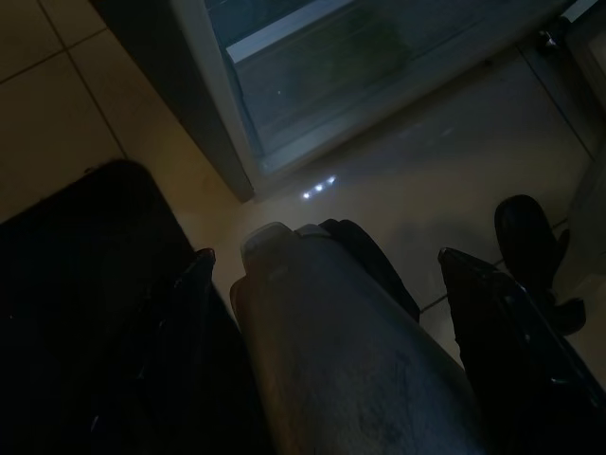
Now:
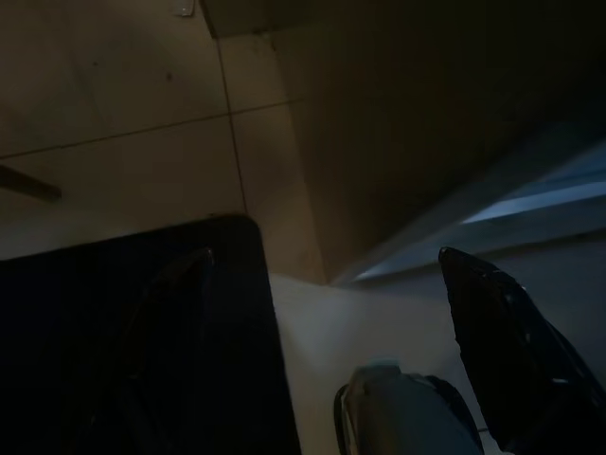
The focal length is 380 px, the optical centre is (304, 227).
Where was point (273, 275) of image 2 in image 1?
[180, 214]
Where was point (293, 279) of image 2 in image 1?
[203, 210]
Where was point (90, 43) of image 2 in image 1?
out of view
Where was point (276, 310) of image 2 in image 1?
[196, 250]
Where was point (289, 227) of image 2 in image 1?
[179, 156]
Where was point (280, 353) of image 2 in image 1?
[216, 293]
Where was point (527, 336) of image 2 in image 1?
on the gripper
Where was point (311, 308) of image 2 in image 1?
[233, 234]
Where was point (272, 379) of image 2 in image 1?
[217, 324]
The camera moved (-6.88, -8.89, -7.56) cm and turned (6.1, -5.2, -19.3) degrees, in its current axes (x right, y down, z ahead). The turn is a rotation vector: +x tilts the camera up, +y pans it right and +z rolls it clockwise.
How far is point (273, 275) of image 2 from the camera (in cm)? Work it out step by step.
In image 1: (180, 214)
Lens distortion: small
With the camera's turn undone = (180, 214) rotated by (-6.1, 5.2, 19.3) degrees = (221, 220)
Parallax in y = 220 - 275 = -55 px
Pixels from centre = 220 - 227 = -7 px
Depth = (focal length × move down - pixels from centre × move ahead) / parallax = (380 × (-8.89) - (-7) × (-7.56)) / (-55) = (-3378.2 - 52.92) / (-55) = -3431.12 / (-55) = 62.4 cm
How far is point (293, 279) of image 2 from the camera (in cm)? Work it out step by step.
In image 1: (203, 210)
Lens distortion: small
With the camera's turn undone = (203, 210) rotated by (-6.1, 5.2, 19.3) degrees = (243, 224)
Parallax in y = 224 - 279 = -55 px
Pixels from centre = 224 - 227 = -3 px
Depth = (focal length × move down - pixels from centre × move ahead) / parallax = (380 × (-8.89) - (-3) × (-7.56)) / (-55) = (-3378.2 - 22.68) / (-55) = -3400.88 / (-55) = 61.8 cm
